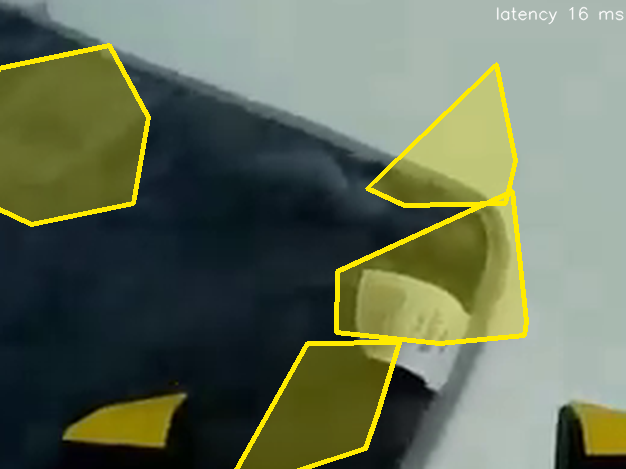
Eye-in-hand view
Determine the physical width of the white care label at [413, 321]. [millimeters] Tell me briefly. The white care label at [413, 321]: about 38 mm.
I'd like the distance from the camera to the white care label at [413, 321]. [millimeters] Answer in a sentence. I'd say 159 mm.
